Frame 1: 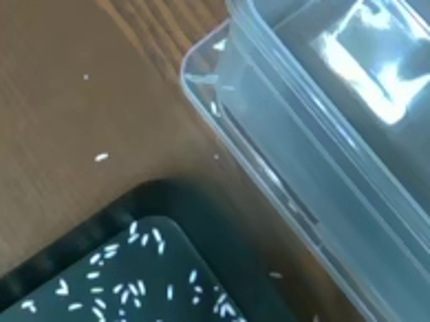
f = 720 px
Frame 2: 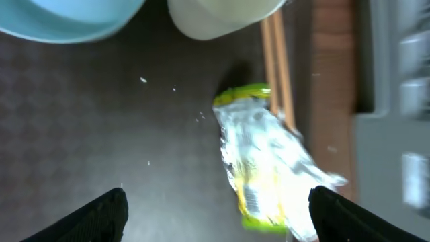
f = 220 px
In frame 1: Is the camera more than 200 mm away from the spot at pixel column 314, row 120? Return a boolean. True
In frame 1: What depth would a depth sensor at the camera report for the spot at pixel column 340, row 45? In camera coordinates, the spot at pixel column 340, row 45 has a depth of 417 mm.
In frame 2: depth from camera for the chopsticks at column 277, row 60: Along the camera's viewing axis, the chopsticks at column 277, row 60 are 215 mm out.
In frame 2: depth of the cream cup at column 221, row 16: The range from the camera to the cream cup at column 221, row 16 is 118 mm.
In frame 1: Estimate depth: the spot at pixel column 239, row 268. The image puts the spot at pixel column 239, row 268 at a depth of 374 mm.
